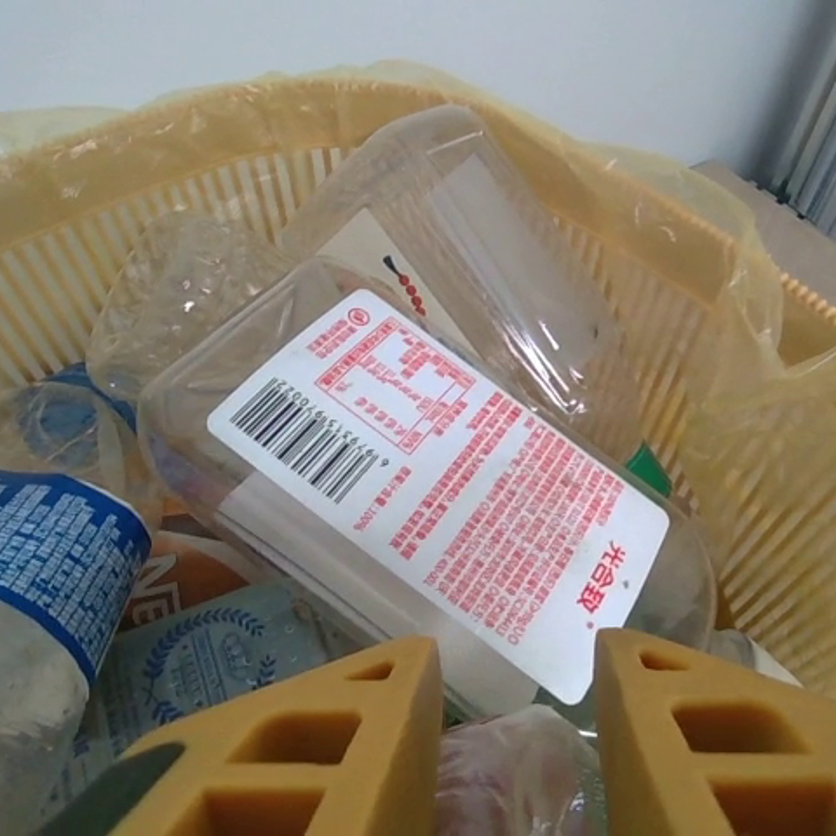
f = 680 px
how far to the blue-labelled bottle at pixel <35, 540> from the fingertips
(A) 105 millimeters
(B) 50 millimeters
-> A
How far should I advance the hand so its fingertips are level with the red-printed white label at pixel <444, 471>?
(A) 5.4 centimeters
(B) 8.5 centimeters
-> A
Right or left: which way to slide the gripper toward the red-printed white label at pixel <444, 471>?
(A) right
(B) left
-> B
